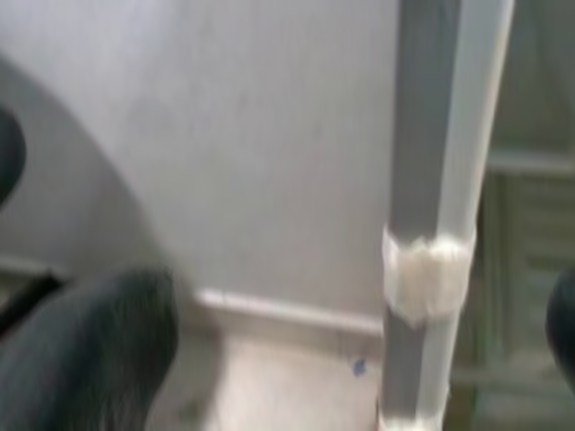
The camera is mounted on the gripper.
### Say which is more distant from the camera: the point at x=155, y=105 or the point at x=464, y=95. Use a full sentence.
From the camera's viewpoint, the farther of the point at x=155, y=105 and the point at x=464, y=95 is the point at x=155, y=105.

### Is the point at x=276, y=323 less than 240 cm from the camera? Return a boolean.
true

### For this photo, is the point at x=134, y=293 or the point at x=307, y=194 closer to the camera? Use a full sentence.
For the point at x=134, y=293 versus the point at x=307, y=194, closer to the camera is the point at x=134, y=293.

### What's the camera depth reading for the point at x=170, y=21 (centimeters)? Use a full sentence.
The distance from the camera to the point at x=170, y=21 is 74.4 cm.

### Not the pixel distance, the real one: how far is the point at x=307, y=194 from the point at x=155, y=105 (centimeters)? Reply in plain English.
Straight-line distance, the point at x=307, y=194 to the point at x=155, y=105: 23.0 cm.

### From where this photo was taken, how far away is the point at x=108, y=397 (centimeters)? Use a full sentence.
The camera sees the point at x=108, y=397 at a depth of 7.4 cm.

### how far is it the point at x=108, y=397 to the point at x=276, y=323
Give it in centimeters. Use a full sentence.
The point at x=108, y=397 and the point at x=276, y=323 sit about 94.8 cm from each other.

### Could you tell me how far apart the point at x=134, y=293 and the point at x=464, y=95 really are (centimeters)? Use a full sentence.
From the point at x=134, y=293 to the point at x=464, y=95 it is 14.5 cm.

